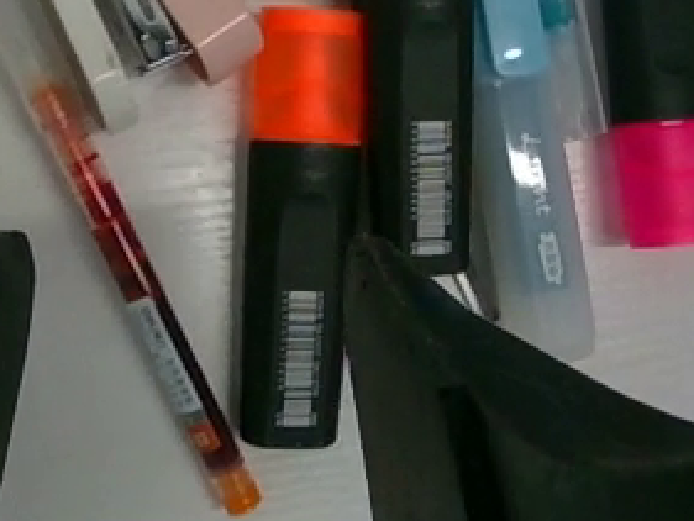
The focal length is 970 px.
Say how far the spot at (x=692, y=75) is from the spot at (x=33, y=211). (in millimeters)
169 millimeters
The spot at (x=263, y=25) from the spot at (x=682, y=90), distance (millimeters)?
110 millimeters
Depth of the spot at (x=682, y=90) from the viewer (millimeters)?
255 millimeters
Work out how far the spot at (x=408, y=507) is from the camera's viewpoint. (in millimeters)
106 millimeters
97 millimeters: is the spot at (x=33, y=211) farther than that from the camera?
Yep
What's the distance to the spot at (x=90, y=356) from the camera position (millimeters)?
228 millimeters
